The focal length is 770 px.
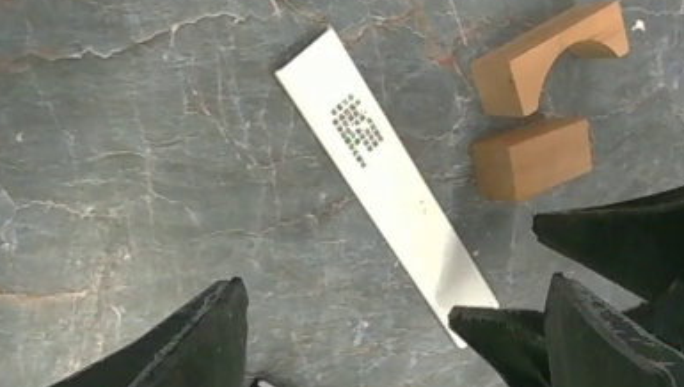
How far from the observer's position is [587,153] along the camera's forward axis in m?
0.339

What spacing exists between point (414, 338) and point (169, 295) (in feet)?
0.368

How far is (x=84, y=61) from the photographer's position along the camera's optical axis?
243mm

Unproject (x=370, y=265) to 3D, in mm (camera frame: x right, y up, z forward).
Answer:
(12, -29, 311)

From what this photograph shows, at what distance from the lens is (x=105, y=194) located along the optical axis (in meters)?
0.251

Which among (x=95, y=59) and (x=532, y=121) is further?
(x=532, y=121)

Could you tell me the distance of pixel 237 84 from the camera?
0.890 feet

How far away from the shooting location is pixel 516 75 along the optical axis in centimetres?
30.9

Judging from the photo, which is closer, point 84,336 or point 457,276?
point 84,336

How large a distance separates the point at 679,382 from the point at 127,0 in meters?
0.209

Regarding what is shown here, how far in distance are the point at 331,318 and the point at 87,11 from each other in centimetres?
14.2

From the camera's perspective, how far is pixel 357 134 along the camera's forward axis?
0.297m

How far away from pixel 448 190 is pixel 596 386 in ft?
0.727

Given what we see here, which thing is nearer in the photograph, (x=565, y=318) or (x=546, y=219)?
(x=565, y=318)

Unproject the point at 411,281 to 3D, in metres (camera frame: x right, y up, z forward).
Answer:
(0.030, -0.037, 0.323)

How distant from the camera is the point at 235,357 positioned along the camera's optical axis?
137 mm

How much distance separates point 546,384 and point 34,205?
183 mm

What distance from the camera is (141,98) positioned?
0.254 m

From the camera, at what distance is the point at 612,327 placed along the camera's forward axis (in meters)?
0.111

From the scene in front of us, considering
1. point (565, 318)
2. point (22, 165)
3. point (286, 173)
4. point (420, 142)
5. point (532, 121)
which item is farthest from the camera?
point (532, 121)

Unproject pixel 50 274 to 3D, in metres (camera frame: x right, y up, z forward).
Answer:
(-0.089, -0.025, 0.244)

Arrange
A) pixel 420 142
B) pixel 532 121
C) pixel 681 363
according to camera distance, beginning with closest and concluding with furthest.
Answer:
pixel 681 363 < pixel 420 142 < pixel 532 121

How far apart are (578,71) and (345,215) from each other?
147 mm
